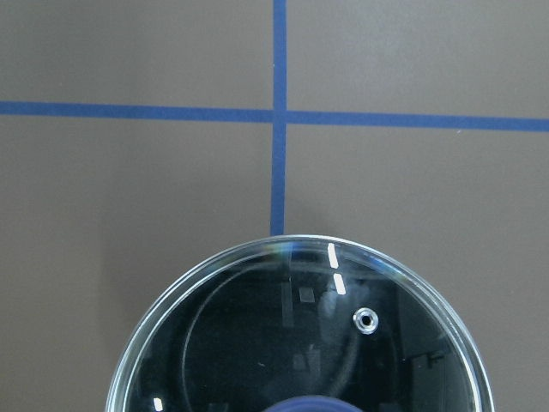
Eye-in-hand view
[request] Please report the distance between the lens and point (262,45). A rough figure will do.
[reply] 12 inches
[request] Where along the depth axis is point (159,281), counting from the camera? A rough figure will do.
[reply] 11 inches
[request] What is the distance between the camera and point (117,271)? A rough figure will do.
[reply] 11 inches
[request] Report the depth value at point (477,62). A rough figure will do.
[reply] 12 inches
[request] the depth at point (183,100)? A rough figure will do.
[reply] 12 inches
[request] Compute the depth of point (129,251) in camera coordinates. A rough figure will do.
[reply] 11 inches
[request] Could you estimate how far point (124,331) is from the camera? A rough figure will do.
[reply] 11 inches
